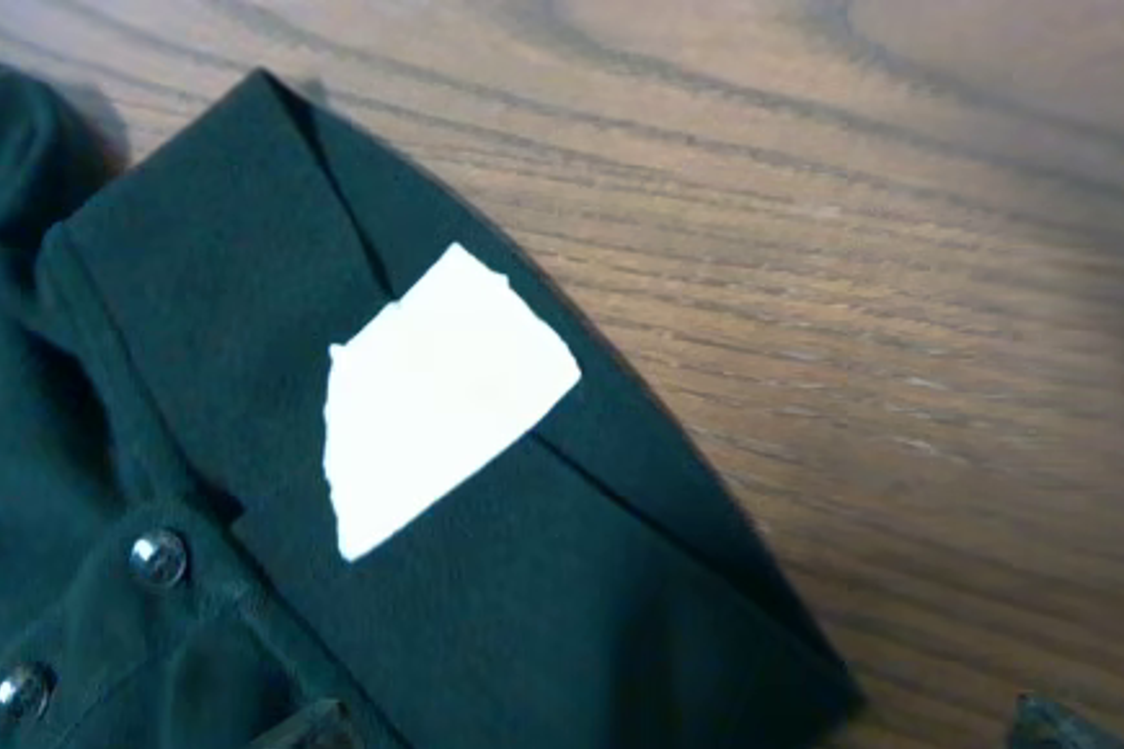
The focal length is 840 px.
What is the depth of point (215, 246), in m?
0.193
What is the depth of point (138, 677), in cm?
15.5
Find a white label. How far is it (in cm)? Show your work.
Pixel: (456, 370)
Edge pixels: (326, 474), (527, 308)
Size in the image = √((527 − 326)² + (474 − 308)²) = 261 px
Physical size ≈ 5.2 cm
Depth = focal length × physical size ÷ size in the image = 840 × 5.2 ÷ 261 = 16.7 cm
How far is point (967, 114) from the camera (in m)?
0.180
